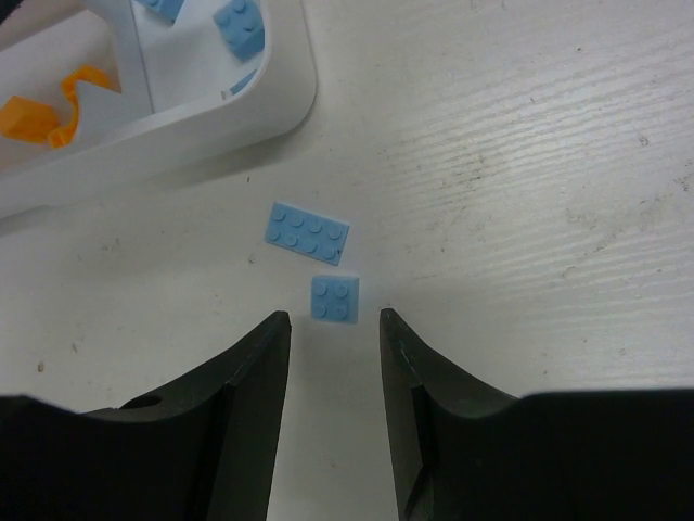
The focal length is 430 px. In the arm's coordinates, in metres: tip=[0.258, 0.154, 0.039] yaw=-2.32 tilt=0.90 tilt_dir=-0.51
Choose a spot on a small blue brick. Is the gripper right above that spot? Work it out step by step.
Small blue brick: at (333, 293)
Where the gripper would land: (340, 316)
Offset right in the picture ~ -0.003 m
Offset up in the picture ~ 0.009 m
Picture right, in the arm's axes = (cos(yaw), sin(yaw)) = (cos(-2.32), sin(-2.32)) = (-0.681, -0.732)
Picture up, in the arm's axes = (-sin(yaw), cos(yaw)) = (0.732, -0.681)
Move = offset right * picture right + offset up * picture up = -0.003 * (-0.681, -0.732) + 0.009 * (0.732, -0.681) = (0.009, -0.004) m
Goal = tip + move = (0.258, 0.154) + (0.009, -0.004) = (0.267, 0.150) m
Distance to move = sqrt(0.009**2 + (-0.004)**2) = 0.010 m
Lined up (within 0.02 m)? 0.010 < 0.02, so yes
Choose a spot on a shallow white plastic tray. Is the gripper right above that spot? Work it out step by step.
Shallow white plastic tray: at (198, 122)
Where the gripper would land: (340, 316)
Offset right in the picture ~ -0.035 m
Offset up in the picture ~ 0.064 m
Picture right, in the arm's axes = (cos(yaw), sin(yaw)) = (cos(-2.32), sin(-2.32)) = (-0.681, -0.732)
Picture up, in the arm's axes = (-sin(yaw), cos(yaw)) = (0.732, -0.681)
Move = offset right * picture right + offset up * picture up = -0.035 * (-0.681, -0.732) + 0.064 * (0.732, -0.681) = (0.071, -0.018) m
Goal = tip + move = (0.258, 0.154) + (0.071, -0.018) = (0.329, 0.136) m
Distance to move = sqrt(0.071**2 + (-0.018)**2) = 0.073 m
Lined up (within 0.02 m)? 0.073 >= 0.02, so no
